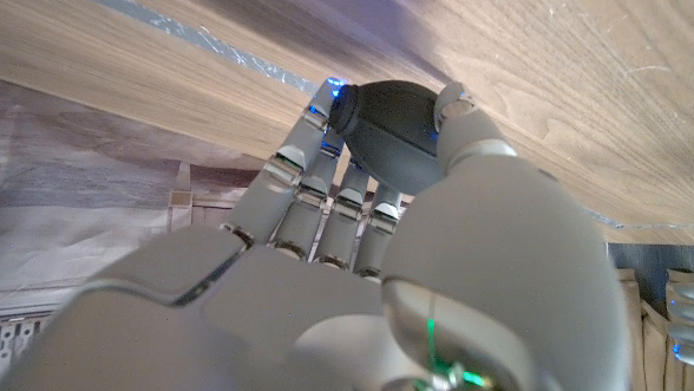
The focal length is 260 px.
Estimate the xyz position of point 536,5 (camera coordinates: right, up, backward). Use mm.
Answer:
(98, 91, -136)

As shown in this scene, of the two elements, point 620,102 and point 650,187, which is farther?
point 650,187

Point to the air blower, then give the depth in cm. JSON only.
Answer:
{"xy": [391, 132], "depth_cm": 12.7}

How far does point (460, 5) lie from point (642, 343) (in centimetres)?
183.5

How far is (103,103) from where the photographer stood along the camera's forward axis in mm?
345

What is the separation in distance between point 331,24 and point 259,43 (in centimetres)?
6.1

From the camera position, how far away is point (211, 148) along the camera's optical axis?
1.395 ft

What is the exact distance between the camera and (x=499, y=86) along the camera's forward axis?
0.196m

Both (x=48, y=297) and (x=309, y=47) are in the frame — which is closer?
(x=309, y=47)

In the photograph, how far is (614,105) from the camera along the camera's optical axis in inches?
7.62

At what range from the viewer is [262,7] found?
16.8cm

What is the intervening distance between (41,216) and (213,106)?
22.5 cm

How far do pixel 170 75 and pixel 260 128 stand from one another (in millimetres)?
105

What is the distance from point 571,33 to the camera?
0.146 meters

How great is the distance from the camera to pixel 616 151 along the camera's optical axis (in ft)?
0.828

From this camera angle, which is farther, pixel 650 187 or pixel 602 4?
pixel 650 187

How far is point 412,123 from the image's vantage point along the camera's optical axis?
0.415 ft

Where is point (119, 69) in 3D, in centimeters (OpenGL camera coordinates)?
(-21.9, 11.3, -26.3)
